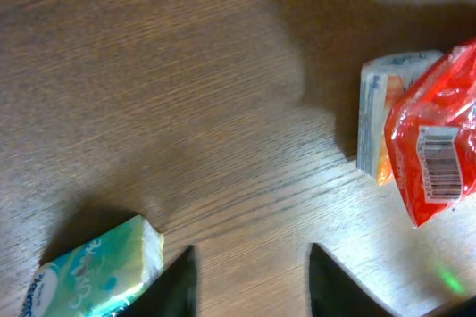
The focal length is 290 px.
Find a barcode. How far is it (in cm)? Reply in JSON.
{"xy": [436, 141], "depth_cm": 16.1}
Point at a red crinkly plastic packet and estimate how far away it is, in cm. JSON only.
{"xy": [457, 124], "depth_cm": 16.1}
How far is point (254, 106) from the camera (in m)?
0.170
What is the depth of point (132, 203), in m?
0.175
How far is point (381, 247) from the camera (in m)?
0.278
